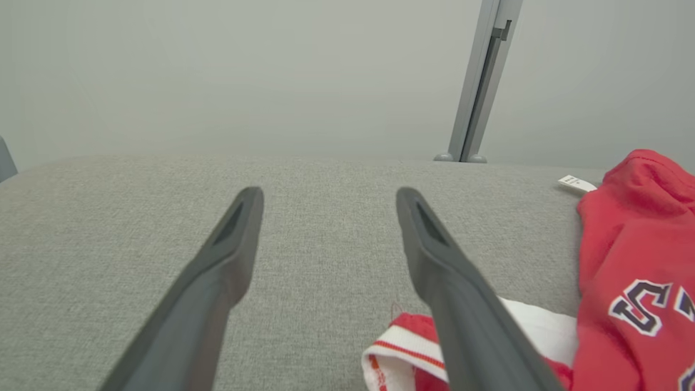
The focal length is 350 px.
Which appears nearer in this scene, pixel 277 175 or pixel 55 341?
pixel 55 341

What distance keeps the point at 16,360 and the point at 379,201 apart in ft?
0.885

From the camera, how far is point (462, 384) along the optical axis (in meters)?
0.063

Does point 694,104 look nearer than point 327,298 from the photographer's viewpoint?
No

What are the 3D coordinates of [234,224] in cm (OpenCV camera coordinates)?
(-2.9, 0.7, 9.0)

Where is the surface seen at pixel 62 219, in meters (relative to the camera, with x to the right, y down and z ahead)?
(-0.242, 0.021, 0.287)

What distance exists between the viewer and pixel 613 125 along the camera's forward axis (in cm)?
68.7

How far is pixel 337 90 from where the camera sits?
64.3 cm

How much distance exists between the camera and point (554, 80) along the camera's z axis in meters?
0.637

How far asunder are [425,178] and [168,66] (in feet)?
1.721

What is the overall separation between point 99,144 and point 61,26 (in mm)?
232

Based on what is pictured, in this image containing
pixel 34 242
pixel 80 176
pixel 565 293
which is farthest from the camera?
pixel 80 176

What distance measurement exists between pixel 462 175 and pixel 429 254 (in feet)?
1.084

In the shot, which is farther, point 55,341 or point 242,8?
point 242,8

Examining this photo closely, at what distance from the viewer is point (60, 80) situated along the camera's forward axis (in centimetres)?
62.6

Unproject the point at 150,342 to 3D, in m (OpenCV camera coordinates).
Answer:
(-0.035, 0.026, 0.062)

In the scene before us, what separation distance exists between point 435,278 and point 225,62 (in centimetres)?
64.2

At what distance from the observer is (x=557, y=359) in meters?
0.201

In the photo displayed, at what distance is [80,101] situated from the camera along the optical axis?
0.650m

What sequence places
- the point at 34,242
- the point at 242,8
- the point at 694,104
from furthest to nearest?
the point at 694,104 > the point at 242,8 > the point at 34,242

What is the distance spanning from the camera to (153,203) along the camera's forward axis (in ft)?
1.018

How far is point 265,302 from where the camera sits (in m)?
0.224

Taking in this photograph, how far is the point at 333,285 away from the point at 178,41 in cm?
56.7
